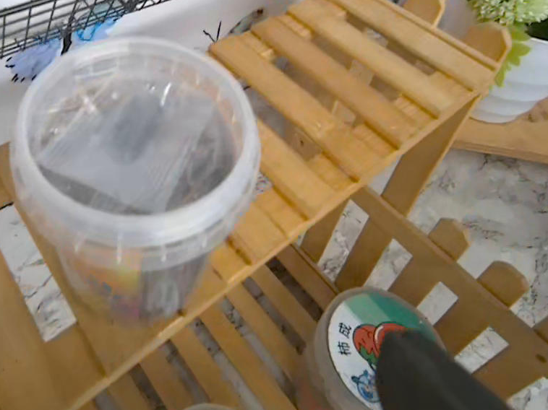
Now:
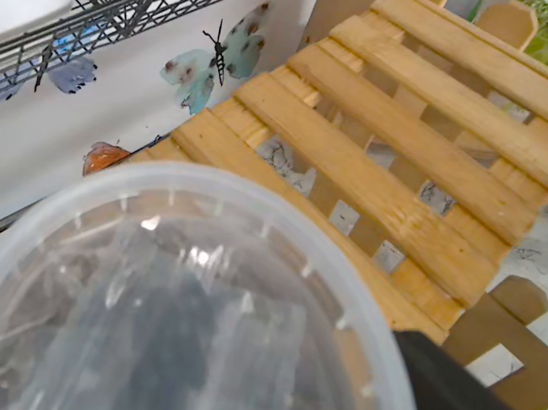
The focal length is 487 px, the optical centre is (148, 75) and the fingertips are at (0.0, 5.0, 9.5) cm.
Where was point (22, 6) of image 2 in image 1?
out of view
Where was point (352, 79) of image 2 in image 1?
[300, 41]
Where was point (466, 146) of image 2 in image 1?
[377, 86]
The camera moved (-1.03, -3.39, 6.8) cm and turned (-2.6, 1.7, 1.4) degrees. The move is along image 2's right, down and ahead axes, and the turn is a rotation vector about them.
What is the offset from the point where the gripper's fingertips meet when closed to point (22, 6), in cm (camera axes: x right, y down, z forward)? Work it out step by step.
Match in image 1: out of view, so can't triangulate
Depth ≈ 18.2 cm
Right of the camera ≈ -4.7 cm
Down from the camera ≈ -2.4 cm
From the fingertips = (right, down, depth) - fingertips = (-4.7, -2.4, 18.2) - (0.0, 5.0, 9.5) = (-4.7, -7.4, 8.7) cm
Between the fingers? no
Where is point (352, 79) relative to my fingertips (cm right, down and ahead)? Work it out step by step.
Match in image 1: (300, 41)
Lens distortion: small
With the camera's turn undone = (300, 41) rotated by (2.6, -1.7, -1.4) degrees = (284, 16)
Parallax in x = 284 - 352 = -68 px
Pixels from centre = 284 - 148 = 136 px
Depth = (focal length · move right - pixels from centre · move ahead) / parallax = (487 · (-1.03) - 136 · 6.8) / (-68) = (-501.61 - 924.8) / (-68) = -1426.41 / (-68) = 21.0 cm
Right of the camera = (x - centre x) · depth / focal length = (352 - 148) · 21.0 / 487 = 8.8 cm
Down from the camera = (y - centre y) · depth / focal length = (79 - 75) · 21.0 / 487 = 0.2 cm
From the fingertips = (right, down, depth) - fingertips = (8.8, 0.2, 21.0) - (0.0, 5.0, 9.5) = (8.8, -4.8, 11.5) cm
Between the fingers? no
